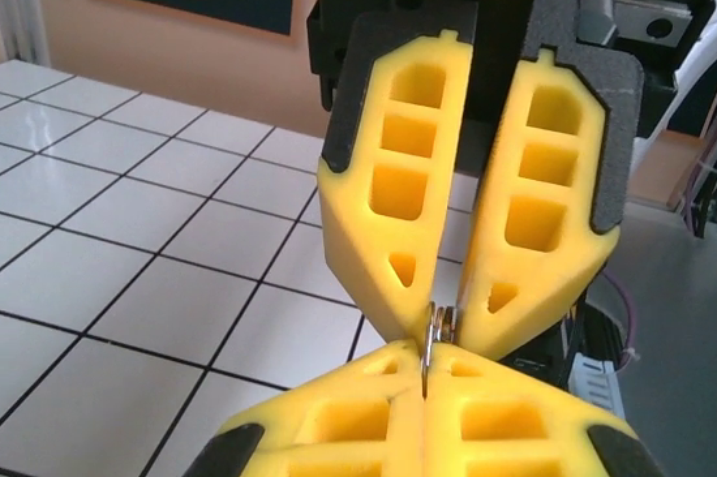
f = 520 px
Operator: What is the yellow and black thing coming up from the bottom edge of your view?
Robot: It is a pair of gripper fingers, yellow with cut-out openings and dark outer parts.
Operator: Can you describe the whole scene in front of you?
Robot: Two pairs of yellow and black gripper fingers meet tip to tip, with small, thin shiny metal pieces where they come together. A white surface crossed by dark lines stretches off to the left, with a tan wall behind it. On the right there is a grey area with some dark equipment, cables and a white slotted part.
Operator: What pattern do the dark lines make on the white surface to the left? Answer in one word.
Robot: Grid
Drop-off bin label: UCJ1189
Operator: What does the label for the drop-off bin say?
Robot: The drop-off bin label says UCJ1189.
